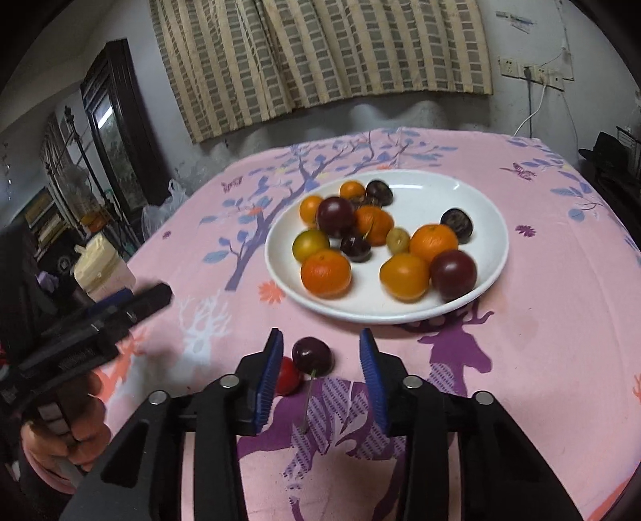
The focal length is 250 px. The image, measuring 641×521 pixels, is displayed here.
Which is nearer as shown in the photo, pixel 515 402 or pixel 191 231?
pixel 515 402

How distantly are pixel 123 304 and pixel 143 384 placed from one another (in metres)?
0.157

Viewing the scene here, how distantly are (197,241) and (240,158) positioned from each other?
992 millimetres

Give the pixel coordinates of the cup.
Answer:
(102, 273)

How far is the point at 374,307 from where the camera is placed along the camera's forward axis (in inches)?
7.85

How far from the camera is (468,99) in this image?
67.2 centimetres

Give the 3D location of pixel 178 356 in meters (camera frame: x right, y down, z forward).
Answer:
(-0.151, 0.087, 0.218)

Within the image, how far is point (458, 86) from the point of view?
1.895ft

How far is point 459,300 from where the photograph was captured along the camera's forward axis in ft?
0.488

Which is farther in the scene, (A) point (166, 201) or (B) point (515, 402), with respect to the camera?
(A) point (166, 201)

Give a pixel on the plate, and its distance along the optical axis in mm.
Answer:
(477, 192), 238 mm

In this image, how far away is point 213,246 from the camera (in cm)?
35.3

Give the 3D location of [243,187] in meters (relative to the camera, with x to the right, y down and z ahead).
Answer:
(-0.169, -0.184, 0.491)

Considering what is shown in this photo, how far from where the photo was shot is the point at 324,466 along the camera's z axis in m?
0.125

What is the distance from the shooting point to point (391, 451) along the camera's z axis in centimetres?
12.2

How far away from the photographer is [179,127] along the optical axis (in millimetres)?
1092

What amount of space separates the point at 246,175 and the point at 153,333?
0.428 meters

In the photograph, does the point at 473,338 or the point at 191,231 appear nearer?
the point at 473,338

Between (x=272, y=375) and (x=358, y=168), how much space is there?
1.311 ft
